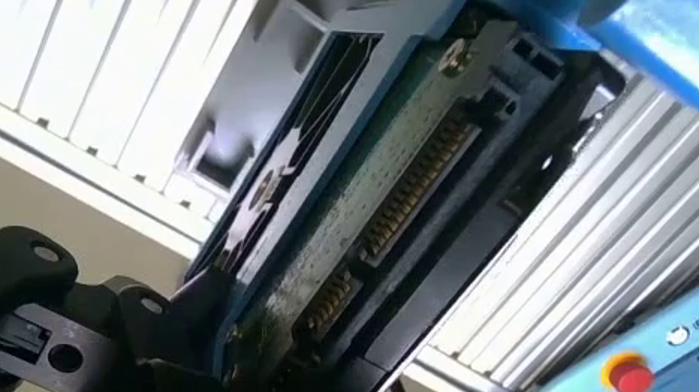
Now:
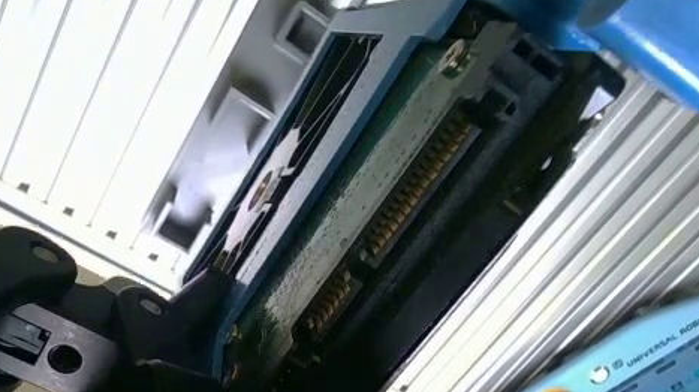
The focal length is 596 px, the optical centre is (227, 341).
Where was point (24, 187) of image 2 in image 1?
[43, 123]
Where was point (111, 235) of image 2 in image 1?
[139, 179]
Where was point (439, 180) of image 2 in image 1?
moved
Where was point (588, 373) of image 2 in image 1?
[665, 334]
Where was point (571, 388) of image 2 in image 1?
[645, 350]
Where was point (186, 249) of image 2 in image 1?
[226, 187]
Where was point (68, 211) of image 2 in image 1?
[91, 151]
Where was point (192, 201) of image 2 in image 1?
[230, 140]
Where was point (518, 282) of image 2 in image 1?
[588, 232]
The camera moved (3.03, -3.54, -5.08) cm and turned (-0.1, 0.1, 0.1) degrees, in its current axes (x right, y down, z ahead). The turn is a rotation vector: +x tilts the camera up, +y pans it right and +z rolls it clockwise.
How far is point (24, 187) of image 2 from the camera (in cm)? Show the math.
In image 1: (43, 123)
Lens distortion: small
With the camera's turn undone = (43, 123) rotated by (0.1, -0.1, -0.1) degrees = (41, 122)
Disparity in y = 122 - 187 = -65 px
Pixels from centre = 122 - 341 = -219 px
Depth = (focal length * move down - pixels from centre * move ahead) / disparity = (596 * (-3.54) - (-219) * (-5.08)) / (-65) = (-2109.84 - 1112.52) / (-65) = -3222.36 / (-65) = 49.6 cm
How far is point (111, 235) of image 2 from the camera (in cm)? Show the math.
In image 1: (139, 179)
Lens distortion: small
With the camera's turn undone = (139, 179) rotated by (0.1, -0.1, -0.1) degrees = (138, 178)
Disparity in y = 178 - 235 = -57 px
Pixels from centre = 178 - 341 = -163 px
Depth = (focal length * move down - pixels from centre * move ahead) / disparity = (596 * (-3.54) - (-163) * (-5.08)) / (-57) = (-2109.84 - 828.04) / (-57) = -2937.88 / (-57) = 51.5 cm
